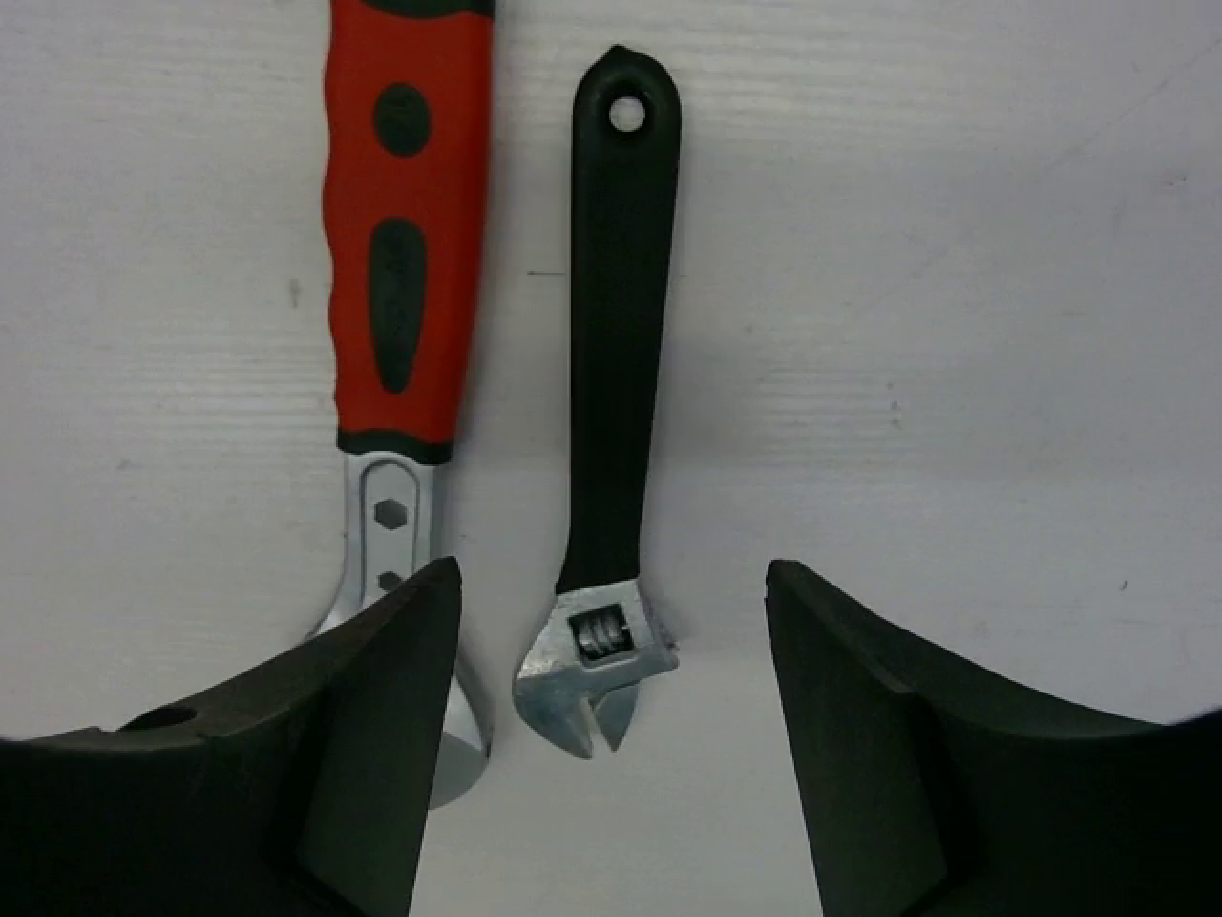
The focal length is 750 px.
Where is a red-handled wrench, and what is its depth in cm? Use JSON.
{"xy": [405, 230], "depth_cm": 16.5}
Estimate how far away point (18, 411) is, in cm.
19.5
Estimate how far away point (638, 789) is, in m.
0.245
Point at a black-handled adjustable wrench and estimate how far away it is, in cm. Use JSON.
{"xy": [615, 287], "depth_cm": 17.8}
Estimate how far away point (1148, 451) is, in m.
0.200
